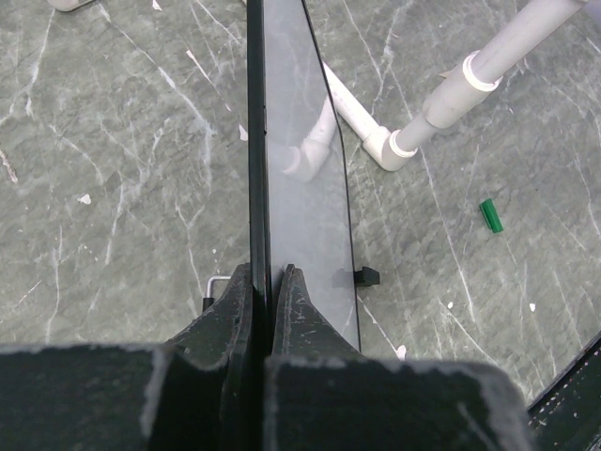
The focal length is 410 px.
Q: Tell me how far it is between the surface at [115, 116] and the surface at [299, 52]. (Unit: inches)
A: I'd say 11.6 in.
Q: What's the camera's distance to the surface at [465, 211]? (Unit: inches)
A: 19.3 in.
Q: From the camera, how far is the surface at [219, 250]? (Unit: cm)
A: I'd estimate 41.0 cm.
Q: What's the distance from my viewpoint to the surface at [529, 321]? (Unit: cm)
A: The surface at [529, 321] sits about 46.8 cm away.
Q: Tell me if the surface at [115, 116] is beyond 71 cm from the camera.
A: nope
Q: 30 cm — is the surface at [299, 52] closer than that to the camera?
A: yep
